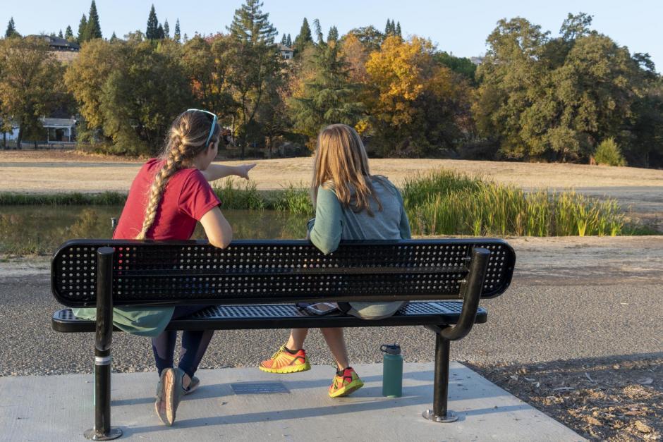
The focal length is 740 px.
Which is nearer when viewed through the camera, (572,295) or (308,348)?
(308,348)

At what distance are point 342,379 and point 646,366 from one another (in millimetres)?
2418

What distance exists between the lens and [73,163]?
4672 centimetres

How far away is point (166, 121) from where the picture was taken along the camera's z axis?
5906cm

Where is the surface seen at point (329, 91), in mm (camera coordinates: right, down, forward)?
(-146, -10703, 61156)

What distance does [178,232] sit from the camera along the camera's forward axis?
3621 millimetres

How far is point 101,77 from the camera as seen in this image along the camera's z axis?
5931 cm

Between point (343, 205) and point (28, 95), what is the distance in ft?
210

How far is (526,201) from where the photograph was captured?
16.0 m

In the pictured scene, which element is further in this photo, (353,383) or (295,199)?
(295,199)

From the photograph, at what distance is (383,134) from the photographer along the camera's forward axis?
65500 mm

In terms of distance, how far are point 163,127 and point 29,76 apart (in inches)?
520

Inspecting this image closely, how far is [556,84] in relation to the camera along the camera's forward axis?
5722cm

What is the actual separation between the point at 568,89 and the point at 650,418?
5527cm

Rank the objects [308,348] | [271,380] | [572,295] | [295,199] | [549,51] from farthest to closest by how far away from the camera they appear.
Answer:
1. [549,51]
2. [295,199]
3. [572,295]
4. [308,348]
5. [271,380]

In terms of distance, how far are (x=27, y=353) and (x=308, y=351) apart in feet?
6.36

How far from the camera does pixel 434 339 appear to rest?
5777mm

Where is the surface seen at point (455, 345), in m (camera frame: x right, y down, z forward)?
(0.95, 0.95, 5.61)

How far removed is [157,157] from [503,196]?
42.1 ft

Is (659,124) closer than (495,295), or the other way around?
(495,295)

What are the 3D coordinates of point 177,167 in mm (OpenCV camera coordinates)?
(-745, -259, 3564)

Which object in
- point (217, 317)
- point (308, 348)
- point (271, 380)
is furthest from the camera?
point (308, 348)

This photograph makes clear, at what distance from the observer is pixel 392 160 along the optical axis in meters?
49.2
